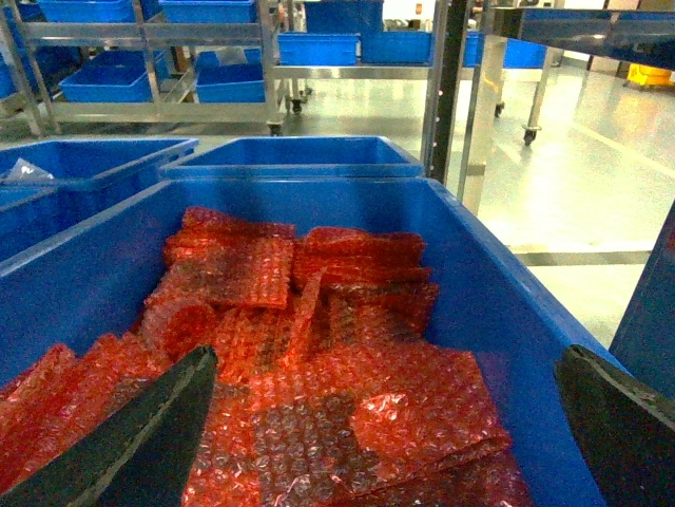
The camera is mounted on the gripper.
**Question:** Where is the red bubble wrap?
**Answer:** It is inside the large blue bin at the front, between the gripper's fingers.

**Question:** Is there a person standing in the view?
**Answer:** No, nobody is visible.

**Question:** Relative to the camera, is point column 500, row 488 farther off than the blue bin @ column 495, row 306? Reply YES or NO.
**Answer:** NO

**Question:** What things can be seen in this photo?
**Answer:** There are blue bins, red bubble wrap, metal shelving racks, black gripper fingers and a shiny floor.

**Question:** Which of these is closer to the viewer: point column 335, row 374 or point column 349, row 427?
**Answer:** Point column 349, row 427

